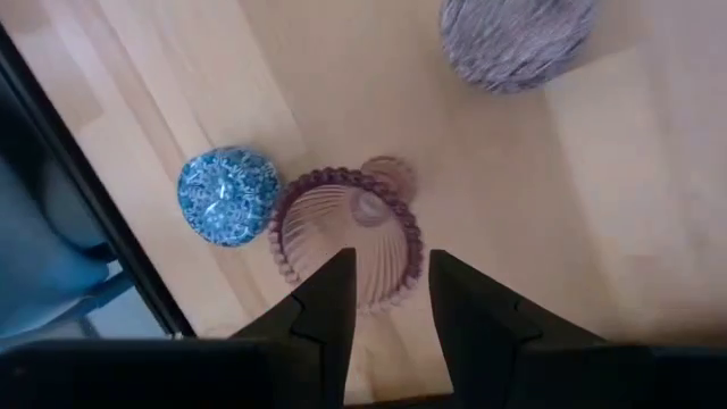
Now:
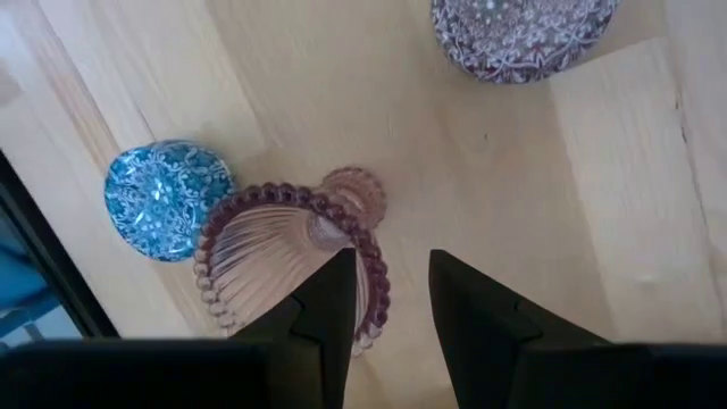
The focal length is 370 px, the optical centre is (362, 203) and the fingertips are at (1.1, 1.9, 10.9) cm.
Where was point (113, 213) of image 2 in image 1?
[184, 207]
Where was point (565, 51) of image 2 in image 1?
[547, 67]
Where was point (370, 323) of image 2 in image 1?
[409, 277]
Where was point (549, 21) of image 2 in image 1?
[534, 43]
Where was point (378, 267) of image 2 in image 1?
[413, 232]
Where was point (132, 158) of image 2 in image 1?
[200, 162]
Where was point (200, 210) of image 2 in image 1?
[255, 203]
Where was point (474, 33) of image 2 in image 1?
[475, 54]
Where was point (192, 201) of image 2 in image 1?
[249, 196]
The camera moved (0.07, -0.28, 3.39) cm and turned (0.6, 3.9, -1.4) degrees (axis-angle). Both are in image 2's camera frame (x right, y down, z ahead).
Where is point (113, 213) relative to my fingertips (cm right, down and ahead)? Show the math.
In image 1: (184, 207)
Lens distortion: small
Without the rotation = (184, 207) rotated by (-0.6, -3.9, 1.4) degrees = (152, 206)
Disparity in x = 152 - 113 = 39 px
Pixels from centre = 152 - 362 = -210 px
Depth = (focal length × move right - pixels from centre × move ahead) / disparity = (370 × 0.07 - (-210) × 3.39) / 39 = (25.9 - (-711.9)) / 39 = 737.8 / 39 = 18.9 cm
Right of the camera ≈ -12.9 cm
Down from the camera ≈ 0.5 cm
From the fingertips = (right, down, depth) - fingertips = (-12.9, 0.5, 18.9) - (1.1, 1.9, 10.9) = (-14.0, -1.4, 8.0) cm
Between the fingers? no
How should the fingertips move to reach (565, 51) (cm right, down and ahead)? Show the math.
In image 1: (547, 67)
Lens distortion: small
Without the rotation = (547, 67) rotated by (-0.6, -3.9, 1.4) degrees = (519, 80)
Disparity in x = 519 - 565 = -46 px
Pixels from centre = 519 - 362 = 157 px
Depth = (focal length × move right - pixels from centre × move ahead) / disparity = (370 × 0.07 - 157 × 3.39) / (-46) = (25.9 - 532.23) / (-46) = -506.33 / (-46) = 11.0 cm
Right of the camera = (x - centre x) × depth / focal length = (565 - 362) × 11.0 / 370 = 6.0 cm
Down from the camera = (y - centre y) × depth / focal length = (51 - 203) × 11.0 / 370 = -4.5 cm
From the fingertips = (right, down, depth) - fingertips = (6.0, -4.5, 11.0) - (1.1, 1.9, 10.9) = (4.9, -6.4, 0.1) cm
Between the fingers? no
